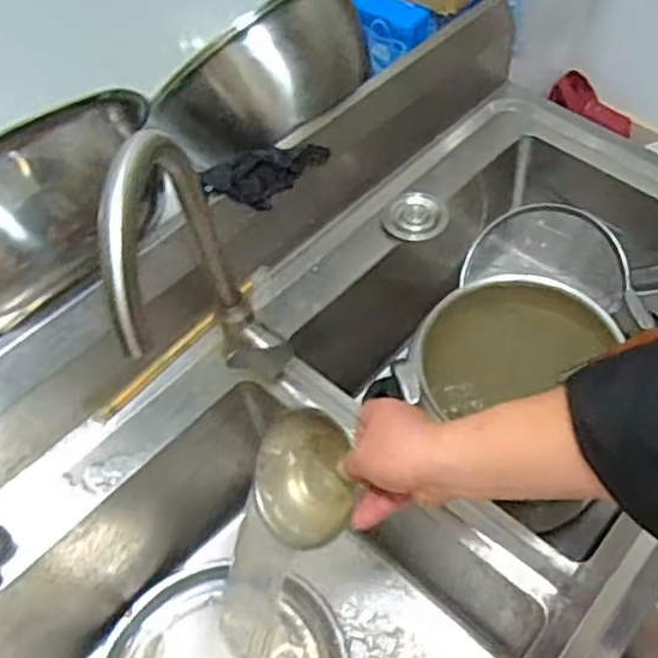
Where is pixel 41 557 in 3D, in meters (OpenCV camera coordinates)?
(-0.271, 0.222, 0.737)

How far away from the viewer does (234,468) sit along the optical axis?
0.938m

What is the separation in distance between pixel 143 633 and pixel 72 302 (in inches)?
16.90

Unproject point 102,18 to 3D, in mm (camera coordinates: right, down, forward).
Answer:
(-464, -657, 1611)

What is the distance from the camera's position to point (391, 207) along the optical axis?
95.0 centimetres

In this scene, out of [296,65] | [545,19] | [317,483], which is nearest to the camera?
[317,483]

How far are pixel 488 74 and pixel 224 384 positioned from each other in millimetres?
657

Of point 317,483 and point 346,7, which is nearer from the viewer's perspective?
point 317,483

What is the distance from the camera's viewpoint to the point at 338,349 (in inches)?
48.04

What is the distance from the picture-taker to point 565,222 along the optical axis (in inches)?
42.59

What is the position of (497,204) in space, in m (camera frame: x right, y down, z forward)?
(0.276, -0.201, 1.128)

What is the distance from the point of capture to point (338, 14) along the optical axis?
0.885 metres

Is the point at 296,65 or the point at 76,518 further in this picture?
the point at 296,65

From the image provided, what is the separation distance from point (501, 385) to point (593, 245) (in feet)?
1.135

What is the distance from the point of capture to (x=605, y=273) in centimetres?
104.9

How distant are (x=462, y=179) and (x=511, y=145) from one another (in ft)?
0.416

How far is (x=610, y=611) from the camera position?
2.031 feet

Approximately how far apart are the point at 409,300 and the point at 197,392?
19.54 inches

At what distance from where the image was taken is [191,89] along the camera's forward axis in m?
0.879

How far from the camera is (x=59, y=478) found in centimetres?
77.2

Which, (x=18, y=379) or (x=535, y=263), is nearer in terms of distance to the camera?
(x=18, y=379)

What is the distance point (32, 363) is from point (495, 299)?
1.727ft

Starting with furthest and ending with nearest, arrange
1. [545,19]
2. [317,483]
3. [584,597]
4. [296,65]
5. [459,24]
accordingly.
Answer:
1. [545,19]
2. [459,24]
3. [296,65]
4. [317,483]
5. [584,597]
